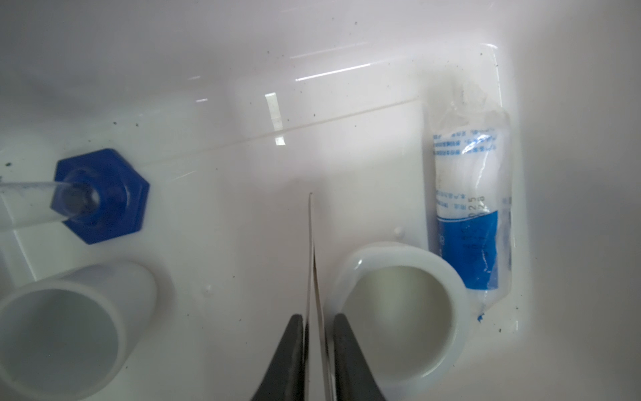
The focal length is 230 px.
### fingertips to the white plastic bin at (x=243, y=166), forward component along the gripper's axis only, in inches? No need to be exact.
2 in

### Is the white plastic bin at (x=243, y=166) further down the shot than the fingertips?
No

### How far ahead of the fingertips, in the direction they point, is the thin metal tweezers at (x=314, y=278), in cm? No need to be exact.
4 cm

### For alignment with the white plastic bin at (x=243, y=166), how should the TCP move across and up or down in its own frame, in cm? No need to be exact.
Left: 4 cm / up: 5 cm

